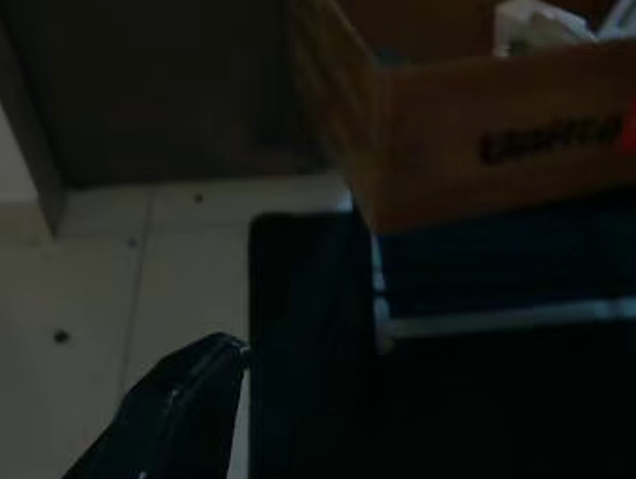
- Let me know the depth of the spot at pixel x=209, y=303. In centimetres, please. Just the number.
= 116.6
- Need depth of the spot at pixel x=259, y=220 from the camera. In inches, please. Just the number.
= 51.0
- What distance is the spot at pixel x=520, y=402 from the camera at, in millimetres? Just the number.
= 984
